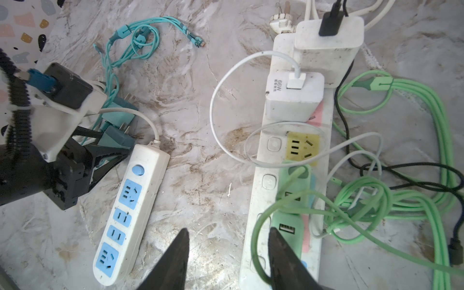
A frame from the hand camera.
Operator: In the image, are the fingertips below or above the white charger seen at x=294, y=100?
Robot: The fingertips appear below the white charger seen at x=294, y=100 in the image.
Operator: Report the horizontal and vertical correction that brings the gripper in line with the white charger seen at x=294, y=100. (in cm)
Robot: The gripper is lined up with the white charger seen at x=294, y=100 once it moves 5.8cm to the right and 5.5cm up.
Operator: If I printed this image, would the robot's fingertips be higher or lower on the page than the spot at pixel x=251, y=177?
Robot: The robot's fingertips are lower in the image.
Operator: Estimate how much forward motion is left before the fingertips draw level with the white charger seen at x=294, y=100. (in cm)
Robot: Along the tool axis, the white charger seen at x=294, y=100 sits beyond the tool tip by 8.6cm.
